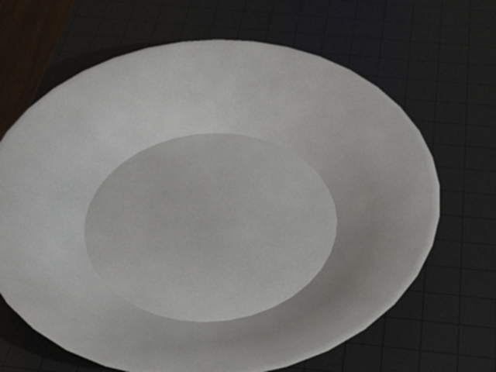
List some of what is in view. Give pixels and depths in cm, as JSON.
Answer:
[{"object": "plate", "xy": [212, 208], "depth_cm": 45.8}]

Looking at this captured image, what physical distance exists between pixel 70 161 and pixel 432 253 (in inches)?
6.00

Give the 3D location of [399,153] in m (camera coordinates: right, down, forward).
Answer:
(0.061, -0.013, 0.455)

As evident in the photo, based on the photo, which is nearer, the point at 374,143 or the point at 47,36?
the point at 374,143

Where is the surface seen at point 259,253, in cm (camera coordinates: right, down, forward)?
(0.4, 2.6, 44.0)

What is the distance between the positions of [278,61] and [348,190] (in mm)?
71

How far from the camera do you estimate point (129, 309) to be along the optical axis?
1.383 ft

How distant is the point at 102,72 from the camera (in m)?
0.489

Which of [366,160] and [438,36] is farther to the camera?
[438,36]

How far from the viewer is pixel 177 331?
412 mm

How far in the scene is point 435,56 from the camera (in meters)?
0.525

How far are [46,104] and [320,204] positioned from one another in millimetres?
122

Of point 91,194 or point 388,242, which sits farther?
point 91,194

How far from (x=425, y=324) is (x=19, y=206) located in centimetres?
16.3

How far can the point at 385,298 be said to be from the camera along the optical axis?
39.9 cm

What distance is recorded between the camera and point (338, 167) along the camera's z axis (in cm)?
46.7

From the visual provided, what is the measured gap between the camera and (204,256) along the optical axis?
0.440 m

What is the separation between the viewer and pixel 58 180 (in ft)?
1.516
